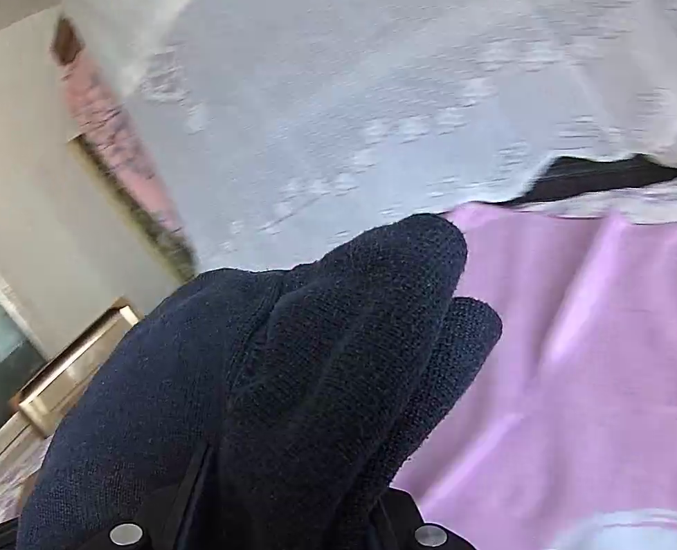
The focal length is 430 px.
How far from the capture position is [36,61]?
55.75 inches

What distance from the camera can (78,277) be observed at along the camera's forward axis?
1509 millimetres

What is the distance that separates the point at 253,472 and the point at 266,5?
0.719 meters

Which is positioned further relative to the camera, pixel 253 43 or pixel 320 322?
pixel 253 43

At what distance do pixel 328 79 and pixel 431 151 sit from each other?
0.645 ft

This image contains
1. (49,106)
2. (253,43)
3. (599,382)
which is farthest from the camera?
(49,106)

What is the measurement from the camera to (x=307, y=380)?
0.101 meters

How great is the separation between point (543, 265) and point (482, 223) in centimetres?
14.0

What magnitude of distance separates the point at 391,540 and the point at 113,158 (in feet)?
5.763

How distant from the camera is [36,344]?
141.8cm

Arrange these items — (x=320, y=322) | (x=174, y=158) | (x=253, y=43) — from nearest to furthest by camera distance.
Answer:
(x=320, y=322) → (x=253, y=43) → (x=174, y=158)

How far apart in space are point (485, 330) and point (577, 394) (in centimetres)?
23.6

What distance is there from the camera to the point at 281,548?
0.076m

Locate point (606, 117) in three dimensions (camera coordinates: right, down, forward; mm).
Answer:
(332, -206, 425)

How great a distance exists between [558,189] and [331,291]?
522 mm

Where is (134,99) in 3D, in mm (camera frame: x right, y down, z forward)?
(-486, -464, 922)

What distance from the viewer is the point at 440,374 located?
104 millimetres

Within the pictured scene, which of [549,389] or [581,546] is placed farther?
[549,389]

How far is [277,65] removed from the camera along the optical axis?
0.665m

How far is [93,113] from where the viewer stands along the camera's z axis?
55.46 inches

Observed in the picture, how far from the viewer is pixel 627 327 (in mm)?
292

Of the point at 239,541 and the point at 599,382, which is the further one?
the point at 599,382

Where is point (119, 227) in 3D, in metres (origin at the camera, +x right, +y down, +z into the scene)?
(-0.908, -0.227, 1.626)
